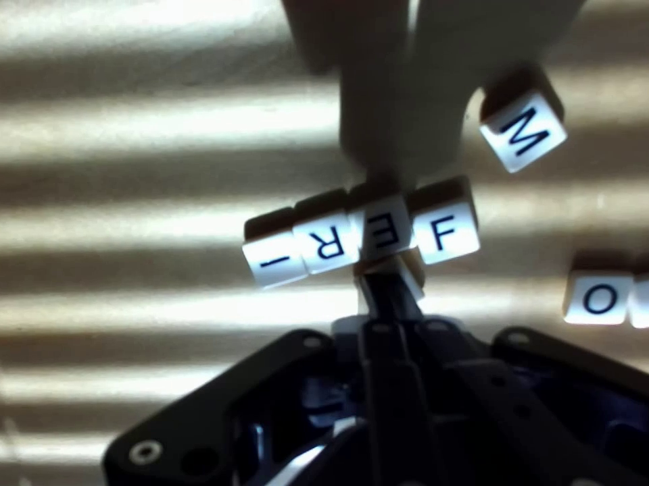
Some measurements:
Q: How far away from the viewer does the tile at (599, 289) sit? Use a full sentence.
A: In camera coordinates, the tile at (599, 289) has a depth of 16.4 cm.
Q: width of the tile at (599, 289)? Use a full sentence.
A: Side to side, the width of the tile at (599, 289) is about 1.9 cm.
